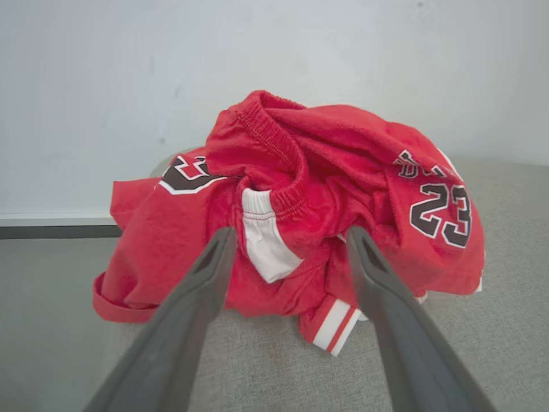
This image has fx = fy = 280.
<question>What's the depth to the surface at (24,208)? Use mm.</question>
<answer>587 mm.</answer>
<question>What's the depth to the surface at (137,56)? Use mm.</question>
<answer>444 mm.</answer>
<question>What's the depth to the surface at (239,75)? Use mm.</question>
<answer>462 mm.</answer>
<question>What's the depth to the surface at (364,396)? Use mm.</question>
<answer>147 mm.</answer>
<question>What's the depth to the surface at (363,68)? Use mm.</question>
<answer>460 mm.</answer>
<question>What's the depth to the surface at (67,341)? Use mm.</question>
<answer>459 mm.</answer>
